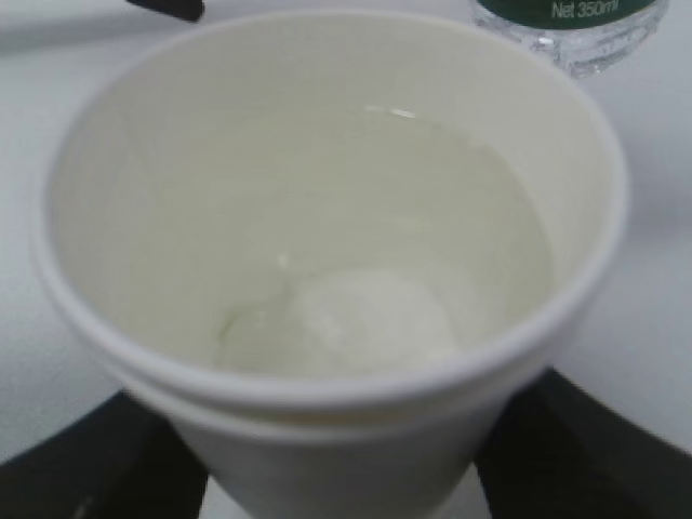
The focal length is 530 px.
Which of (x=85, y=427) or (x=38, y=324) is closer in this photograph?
(x=85, y=427)

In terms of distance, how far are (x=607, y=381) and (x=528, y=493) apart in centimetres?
8.2

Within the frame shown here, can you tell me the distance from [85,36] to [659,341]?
1.202 ft

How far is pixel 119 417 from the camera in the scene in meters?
0.079

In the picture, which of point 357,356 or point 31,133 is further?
point 31,133

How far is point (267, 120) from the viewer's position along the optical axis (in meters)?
0.111

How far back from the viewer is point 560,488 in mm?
78

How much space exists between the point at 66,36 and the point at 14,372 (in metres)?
0.268

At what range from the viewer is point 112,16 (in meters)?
0.374

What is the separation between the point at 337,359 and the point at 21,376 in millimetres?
104

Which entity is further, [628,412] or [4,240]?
[4,240]

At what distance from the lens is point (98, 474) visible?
6.7 cm

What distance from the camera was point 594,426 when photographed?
75 millimetres

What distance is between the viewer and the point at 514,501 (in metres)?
0.093

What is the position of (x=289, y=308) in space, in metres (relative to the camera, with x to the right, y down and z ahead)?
(-0.016, 0.018, 0.141)

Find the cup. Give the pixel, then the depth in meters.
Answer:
[324,260], 0.139 meters

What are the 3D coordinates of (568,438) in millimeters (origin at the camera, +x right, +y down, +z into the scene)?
(31, 28, 75)

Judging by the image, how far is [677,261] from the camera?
191mm
